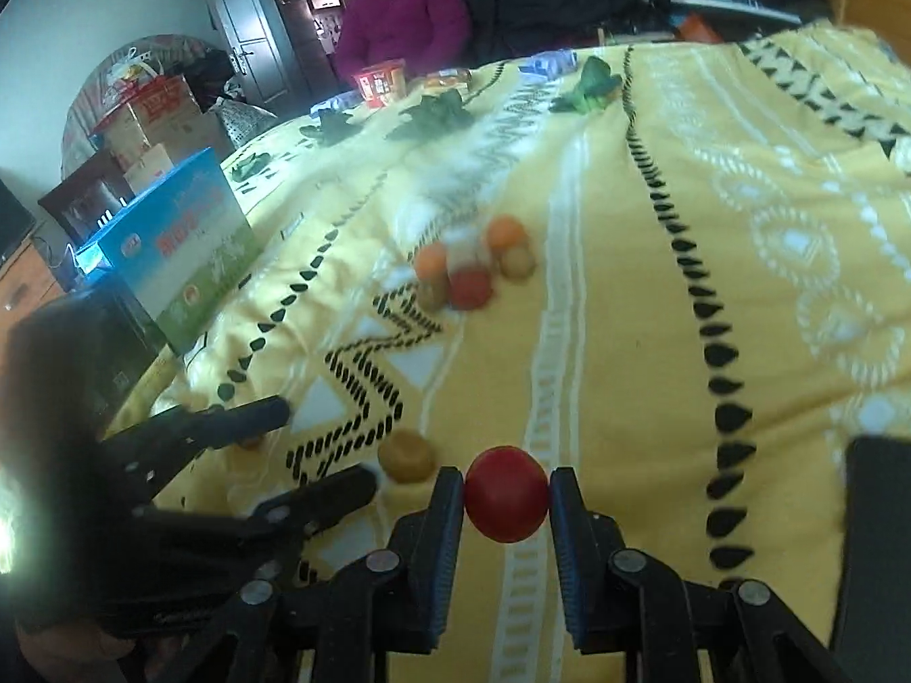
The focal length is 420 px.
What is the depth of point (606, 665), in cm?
11.6
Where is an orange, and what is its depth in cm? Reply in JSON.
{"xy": [504, 232], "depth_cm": 28.1}
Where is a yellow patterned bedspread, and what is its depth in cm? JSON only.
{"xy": [790, 251], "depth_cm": 22.4}
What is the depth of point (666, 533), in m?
0.15
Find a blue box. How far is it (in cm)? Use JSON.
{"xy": [181, 245], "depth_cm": 29.8}
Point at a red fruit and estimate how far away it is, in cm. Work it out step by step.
Position in the image: (504, 479)
Edges: (506, 446), (506, 543)
Apparent size = 543 - 446 = 97 px
Physical size ≈ 2.9 cm
Distance = focal length · physical size / apparent size = 420 · 2.9 / 97 = 12.6 cm
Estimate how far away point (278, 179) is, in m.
0.58
